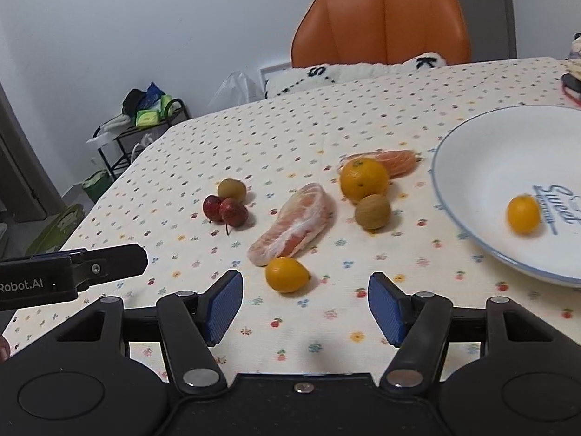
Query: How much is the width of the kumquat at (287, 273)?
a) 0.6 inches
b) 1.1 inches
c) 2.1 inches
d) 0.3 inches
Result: b) 1.1 inches
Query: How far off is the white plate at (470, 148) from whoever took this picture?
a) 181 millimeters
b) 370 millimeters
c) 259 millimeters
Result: c) 259 millimeters
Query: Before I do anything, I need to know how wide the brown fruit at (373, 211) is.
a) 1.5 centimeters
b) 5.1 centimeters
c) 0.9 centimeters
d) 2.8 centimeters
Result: d) 2.8 centimeters
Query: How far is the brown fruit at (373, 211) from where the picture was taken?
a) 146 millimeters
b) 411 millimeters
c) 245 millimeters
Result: c) 245 millimeters
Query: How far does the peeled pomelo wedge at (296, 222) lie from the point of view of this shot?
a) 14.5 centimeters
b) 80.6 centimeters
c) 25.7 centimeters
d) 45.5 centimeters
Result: c) 25.7 centimeters
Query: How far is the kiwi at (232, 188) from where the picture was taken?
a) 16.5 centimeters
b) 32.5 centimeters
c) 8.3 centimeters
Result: b) 32.5 centimeters
